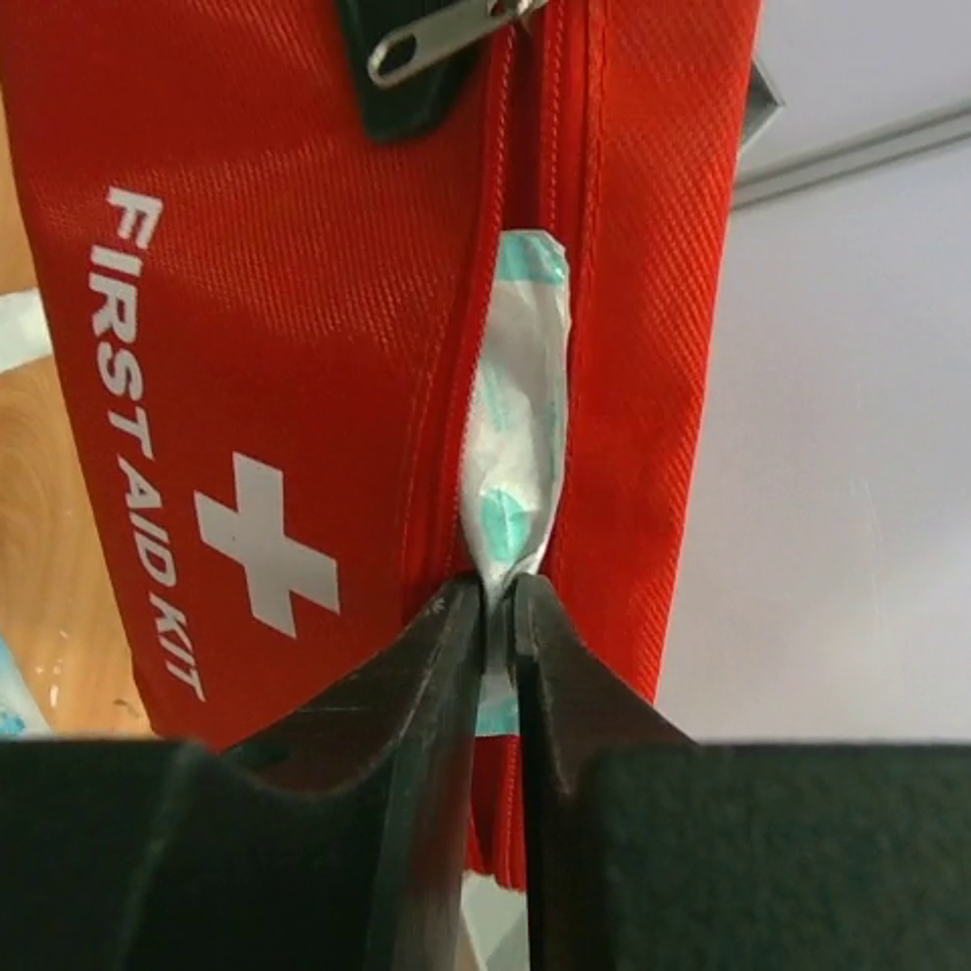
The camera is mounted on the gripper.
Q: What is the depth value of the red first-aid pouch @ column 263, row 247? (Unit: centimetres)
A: 14.5 centimetres
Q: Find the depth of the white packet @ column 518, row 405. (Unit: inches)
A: 5.2 inches
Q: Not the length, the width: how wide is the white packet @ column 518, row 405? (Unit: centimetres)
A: 1.4 centimetres
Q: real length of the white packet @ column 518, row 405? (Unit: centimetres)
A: 5.7 centimetres
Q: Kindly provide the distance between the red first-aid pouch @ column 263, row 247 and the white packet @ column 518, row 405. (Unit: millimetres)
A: 52 millimetres
